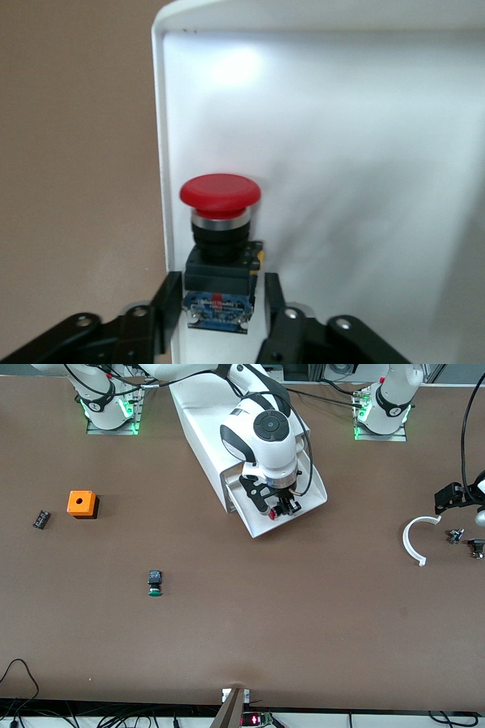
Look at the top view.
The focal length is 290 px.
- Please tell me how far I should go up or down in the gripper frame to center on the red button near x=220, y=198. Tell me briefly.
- A correction of 56 millimetres up.
